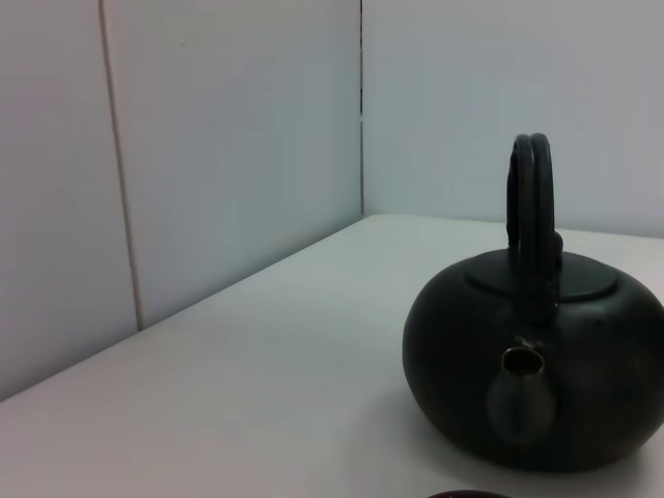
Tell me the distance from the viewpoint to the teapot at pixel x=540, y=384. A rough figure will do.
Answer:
Somewhere near 9 in.
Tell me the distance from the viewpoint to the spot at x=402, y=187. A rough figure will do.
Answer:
Somewhere near 32 in.
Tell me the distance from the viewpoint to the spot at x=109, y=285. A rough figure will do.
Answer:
Somewhere near 18 in.
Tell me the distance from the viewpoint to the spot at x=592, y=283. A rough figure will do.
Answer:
Somewhere near 12 in.
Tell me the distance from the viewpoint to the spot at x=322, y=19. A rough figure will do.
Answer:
Somewhere near 26 in.
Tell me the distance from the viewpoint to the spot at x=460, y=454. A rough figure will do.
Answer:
Somewhere near 13 in.
